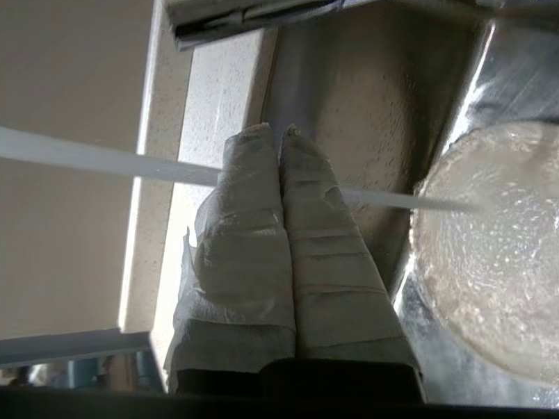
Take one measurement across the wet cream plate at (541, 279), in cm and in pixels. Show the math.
True size ≈ 19.8 cm
Edge pixels: (541, 122), (541, 383)
Size in the image = 383 − 122 = 261 px
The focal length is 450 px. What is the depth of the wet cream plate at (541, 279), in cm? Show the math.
Depth = focal length × true size ÷ size in the image = 450 × 19.8 ÷ 261 = 34.1 cm
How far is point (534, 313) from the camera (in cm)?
33.9
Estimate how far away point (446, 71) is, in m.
0.417
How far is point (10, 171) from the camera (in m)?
0.488
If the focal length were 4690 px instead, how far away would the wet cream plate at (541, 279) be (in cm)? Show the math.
Depth = focal length × true size ÷ size in the image = 4690 × 19.8 ÷ 261 = 355.8 cm
